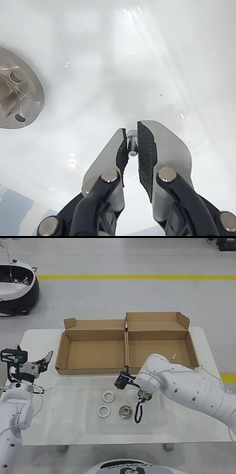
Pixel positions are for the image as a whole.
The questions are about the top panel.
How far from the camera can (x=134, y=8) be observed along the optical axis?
93 mm

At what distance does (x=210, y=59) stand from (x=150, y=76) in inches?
1.55

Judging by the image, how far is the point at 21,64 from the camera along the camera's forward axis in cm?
11.4

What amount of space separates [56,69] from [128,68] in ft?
0.147

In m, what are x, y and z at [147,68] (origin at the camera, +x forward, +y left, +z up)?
(0.111, -0.017, 0.031)

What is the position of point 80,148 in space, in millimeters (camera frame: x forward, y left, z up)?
(161, 34, -28)

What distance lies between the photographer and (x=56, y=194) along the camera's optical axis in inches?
8.27

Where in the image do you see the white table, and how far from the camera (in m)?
(180, 37), 0.098 m

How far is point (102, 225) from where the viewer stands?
0.229 ft

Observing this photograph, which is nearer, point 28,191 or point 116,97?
point 116,97

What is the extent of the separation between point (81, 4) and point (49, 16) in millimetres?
19

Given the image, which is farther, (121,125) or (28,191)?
(28,191)

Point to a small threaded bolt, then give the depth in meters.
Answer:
(132, 146), 0.122 meters

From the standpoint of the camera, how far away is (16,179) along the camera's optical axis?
19.5 centimetres

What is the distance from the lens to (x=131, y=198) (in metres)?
0.210

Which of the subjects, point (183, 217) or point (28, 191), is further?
point (28, 191)

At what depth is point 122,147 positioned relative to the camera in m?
0.109

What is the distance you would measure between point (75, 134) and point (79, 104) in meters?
0.030

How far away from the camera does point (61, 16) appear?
10.0 centimetres
